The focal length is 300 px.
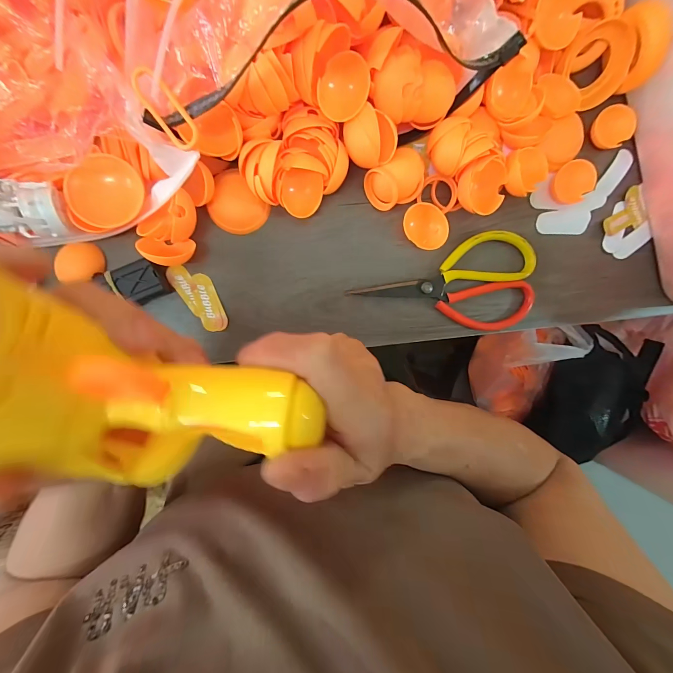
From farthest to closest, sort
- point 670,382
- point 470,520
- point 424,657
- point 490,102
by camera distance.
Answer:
point 670,382 > point 490,102 > point 470,520 > point 424,657

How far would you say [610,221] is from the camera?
292 mm

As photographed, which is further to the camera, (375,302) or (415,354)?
(415,354)

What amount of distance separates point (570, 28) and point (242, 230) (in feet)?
1.016

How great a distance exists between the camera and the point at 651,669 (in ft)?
0.429

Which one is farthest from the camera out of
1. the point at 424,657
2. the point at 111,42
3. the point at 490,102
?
the point at 490,102

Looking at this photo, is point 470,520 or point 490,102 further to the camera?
point 490,102

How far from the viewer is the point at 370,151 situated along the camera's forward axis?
0.768 feet

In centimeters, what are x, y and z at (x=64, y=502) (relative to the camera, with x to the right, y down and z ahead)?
(-18.0, 11.0, 19.5)

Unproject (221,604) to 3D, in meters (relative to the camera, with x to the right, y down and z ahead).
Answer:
(-0.058, 0.134, 0.148)

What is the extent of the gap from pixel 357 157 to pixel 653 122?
275 mm

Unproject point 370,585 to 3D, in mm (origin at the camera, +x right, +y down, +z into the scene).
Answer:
(17, 125, 148)

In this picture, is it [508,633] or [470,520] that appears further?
[470,520]

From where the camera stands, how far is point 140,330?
117 millimetres

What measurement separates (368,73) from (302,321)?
195 mm

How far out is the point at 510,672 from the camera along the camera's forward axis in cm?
12.1

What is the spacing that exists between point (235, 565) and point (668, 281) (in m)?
0.445

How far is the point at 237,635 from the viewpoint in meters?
0.140

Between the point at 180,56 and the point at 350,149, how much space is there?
0.409 feet

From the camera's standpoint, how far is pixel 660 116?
10.26 inches

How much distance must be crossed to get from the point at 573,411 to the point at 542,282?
315mm

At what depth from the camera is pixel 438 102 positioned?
235mm

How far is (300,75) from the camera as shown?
0.664 ft
